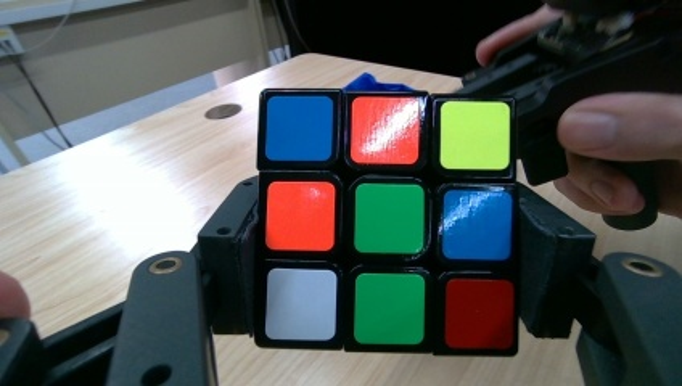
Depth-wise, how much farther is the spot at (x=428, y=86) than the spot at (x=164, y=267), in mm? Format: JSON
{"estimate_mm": 401}

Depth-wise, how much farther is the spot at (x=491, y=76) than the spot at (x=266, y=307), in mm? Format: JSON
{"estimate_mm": 96}

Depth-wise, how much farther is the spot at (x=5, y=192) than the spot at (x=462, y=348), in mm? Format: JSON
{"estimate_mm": 269}

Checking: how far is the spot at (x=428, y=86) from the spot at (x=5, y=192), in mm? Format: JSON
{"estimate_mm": 495}

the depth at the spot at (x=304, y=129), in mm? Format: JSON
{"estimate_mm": 84}

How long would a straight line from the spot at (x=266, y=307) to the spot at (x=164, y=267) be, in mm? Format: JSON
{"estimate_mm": 25}

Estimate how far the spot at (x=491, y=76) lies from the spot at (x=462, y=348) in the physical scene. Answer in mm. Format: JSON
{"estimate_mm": 146}

